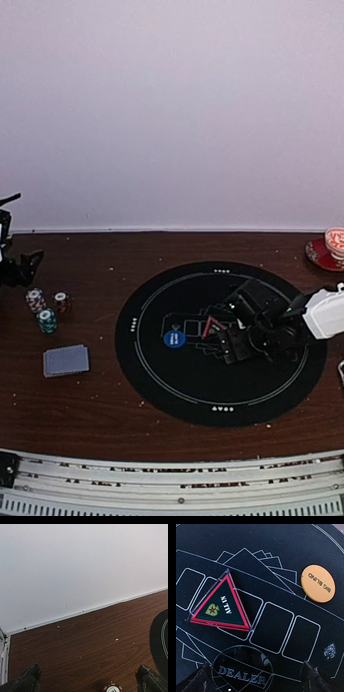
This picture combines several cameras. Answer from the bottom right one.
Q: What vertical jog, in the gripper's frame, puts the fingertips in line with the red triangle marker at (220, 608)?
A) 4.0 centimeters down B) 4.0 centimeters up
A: B) 4.0 centimeters up
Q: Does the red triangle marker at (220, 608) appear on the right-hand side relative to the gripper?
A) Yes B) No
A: B) No
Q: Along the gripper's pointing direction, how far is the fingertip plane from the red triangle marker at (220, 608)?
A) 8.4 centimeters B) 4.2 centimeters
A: B) 4.2 centimeters
